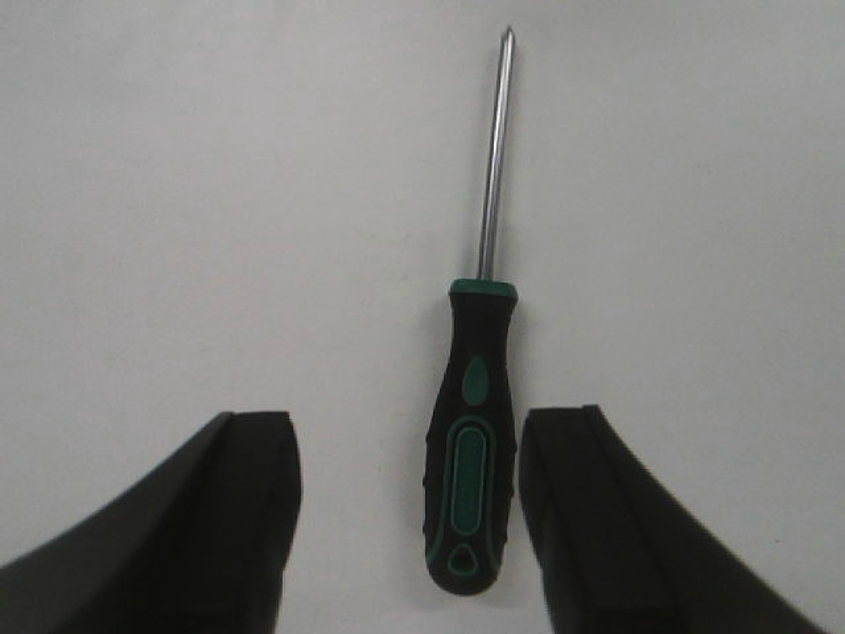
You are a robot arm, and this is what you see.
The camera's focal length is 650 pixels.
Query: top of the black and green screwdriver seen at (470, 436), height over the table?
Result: about 3.1 centimetres
